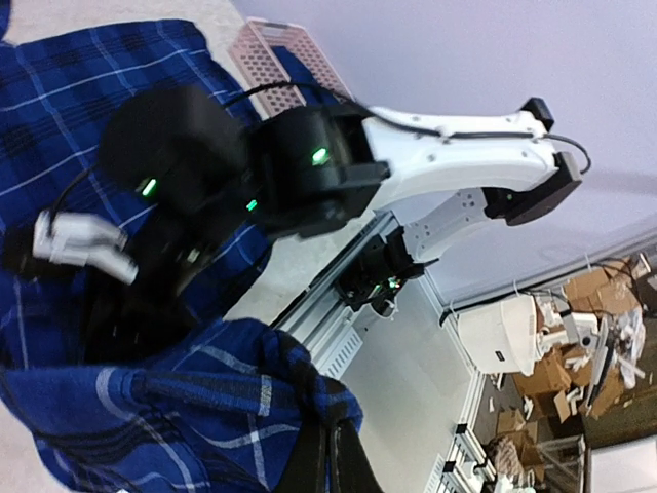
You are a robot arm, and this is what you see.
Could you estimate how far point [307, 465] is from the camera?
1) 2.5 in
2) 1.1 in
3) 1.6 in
1

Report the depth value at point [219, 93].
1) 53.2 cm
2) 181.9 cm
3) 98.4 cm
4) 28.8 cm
1

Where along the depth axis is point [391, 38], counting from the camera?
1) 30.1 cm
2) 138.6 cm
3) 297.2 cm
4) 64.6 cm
4

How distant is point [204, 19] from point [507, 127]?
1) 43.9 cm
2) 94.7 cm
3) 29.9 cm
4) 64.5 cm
4

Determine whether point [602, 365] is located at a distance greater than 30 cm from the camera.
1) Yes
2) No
1

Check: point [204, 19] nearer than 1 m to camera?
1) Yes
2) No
1

